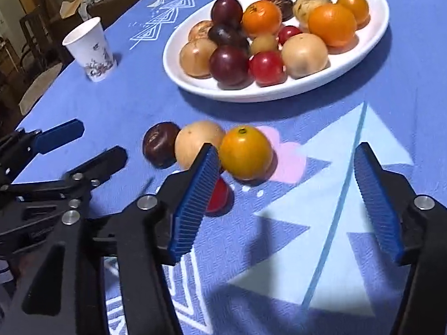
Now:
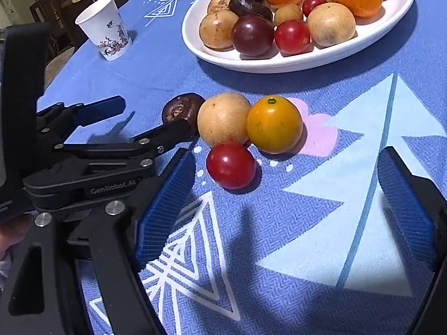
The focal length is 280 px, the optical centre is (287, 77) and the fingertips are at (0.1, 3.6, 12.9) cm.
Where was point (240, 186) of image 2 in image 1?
[213, 209]
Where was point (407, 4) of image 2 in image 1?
[379, 32]
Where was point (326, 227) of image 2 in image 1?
[293, 249]
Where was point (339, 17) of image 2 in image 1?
[311, 48]
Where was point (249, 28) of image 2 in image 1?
[226, 58]
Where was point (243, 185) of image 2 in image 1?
[216, 209]
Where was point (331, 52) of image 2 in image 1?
[303, 83]
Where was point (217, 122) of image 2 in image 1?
[192, 149]
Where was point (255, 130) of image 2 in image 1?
[227, 158]
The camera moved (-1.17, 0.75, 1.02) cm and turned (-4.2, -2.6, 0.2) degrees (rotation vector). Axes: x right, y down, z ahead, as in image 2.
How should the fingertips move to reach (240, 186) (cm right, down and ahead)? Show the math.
Same point in image 1: (213, 209)
Lens distortion: too large to triangulate
Estimated depth: about 16.4 cm
Right of the camera: about -3.0 cm
Down from the camera: about 6.8 cm
From the fingertips = (right, down, depth) - fingertips = (-3.0, 6.8, 16.4) - (0.1, 3.6, 12.9) = (-3.1, 3.2, 3.5) cm
If I closed now, would that point be between the fingertips? no
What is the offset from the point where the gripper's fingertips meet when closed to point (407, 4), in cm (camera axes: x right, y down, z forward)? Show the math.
Same point in image 1: (379, 32)
Lens distortion: too large to triangulate
Estimated depth: about 21.6 cm
Right of the camera: about 10.1 cm
Down from the camera: about -6.2 cm
From the fingertips = (right, down, depth) - fingertips = (10.1, -6.2, 21.6) - (0.1, 3.6, 12.9) = (10.0, -9.8, 8.7) cm
If I closed now, would that point be between the fingertips? no
